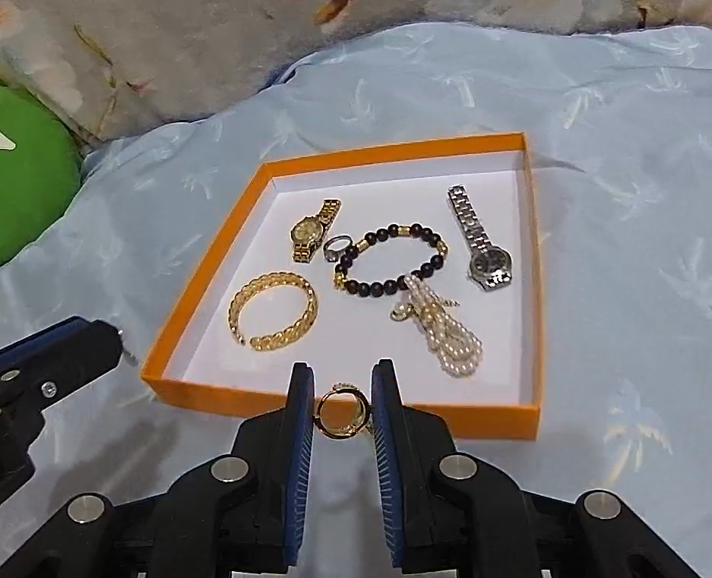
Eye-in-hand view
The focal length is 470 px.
sensor-to-spot at pixel <523, 158> distance	30.5 centimeters.
depth at the spot at pixel <321, 388>	24.4 centimeters.
the spot at pixel <605, 440> depth (from camera)	17.7 centimeters.
